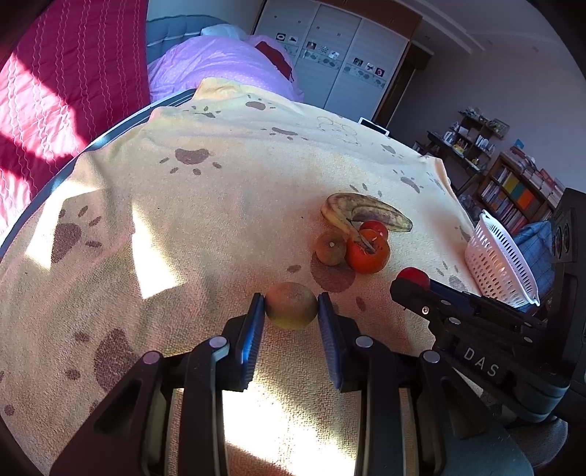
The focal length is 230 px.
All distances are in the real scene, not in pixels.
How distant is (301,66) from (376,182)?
143.88 inches

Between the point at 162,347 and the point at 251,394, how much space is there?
0.056m

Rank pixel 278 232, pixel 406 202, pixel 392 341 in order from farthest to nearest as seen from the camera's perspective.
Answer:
pixel 406 202 → pixel 278 232 → pixel 392 341

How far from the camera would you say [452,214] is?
0.373m

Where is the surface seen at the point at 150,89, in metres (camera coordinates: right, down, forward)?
(-0.743, -0.805, 0.817)

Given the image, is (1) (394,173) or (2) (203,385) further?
(1) (394,173)

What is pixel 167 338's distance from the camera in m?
0.105

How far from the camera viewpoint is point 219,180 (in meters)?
0.213

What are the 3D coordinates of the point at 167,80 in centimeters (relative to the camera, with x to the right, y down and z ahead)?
(-66.0, -86.8, 84.1)

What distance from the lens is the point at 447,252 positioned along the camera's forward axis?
10.71 inches

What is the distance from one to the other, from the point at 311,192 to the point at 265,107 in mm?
272

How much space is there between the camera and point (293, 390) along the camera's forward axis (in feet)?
0.360

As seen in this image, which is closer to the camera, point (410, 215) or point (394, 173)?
point (410, 215)

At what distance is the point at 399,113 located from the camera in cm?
418.9

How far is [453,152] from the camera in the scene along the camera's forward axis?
1.975 m

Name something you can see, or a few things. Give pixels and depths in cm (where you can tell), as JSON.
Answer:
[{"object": "basket", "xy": [502, 267]}, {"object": "yellow-green fruit", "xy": [291, 306], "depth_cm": 11.1}]

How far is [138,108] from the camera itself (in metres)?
0.685

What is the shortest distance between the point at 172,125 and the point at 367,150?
0.361 metres
